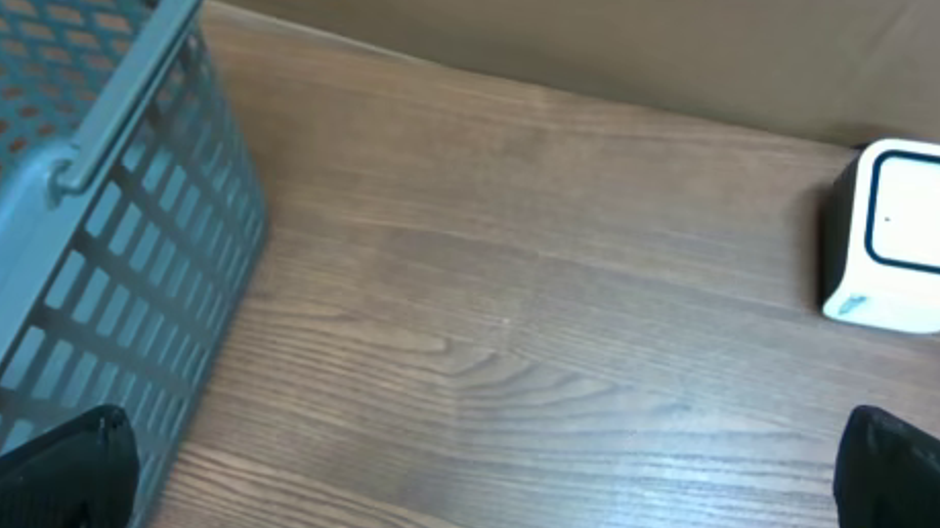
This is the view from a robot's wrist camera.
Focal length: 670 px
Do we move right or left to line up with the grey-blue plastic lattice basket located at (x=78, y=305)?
Left

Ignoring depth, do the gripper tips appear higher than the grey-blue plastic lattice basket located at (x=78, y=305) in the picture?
No

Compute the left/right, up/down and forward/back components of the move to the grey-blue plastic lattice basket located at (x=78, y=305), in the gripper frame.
18.6 cm to the left, 10.5 cm down, 18.7 cm forward

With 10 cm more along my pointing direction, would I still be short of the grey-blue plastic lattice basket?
Yes

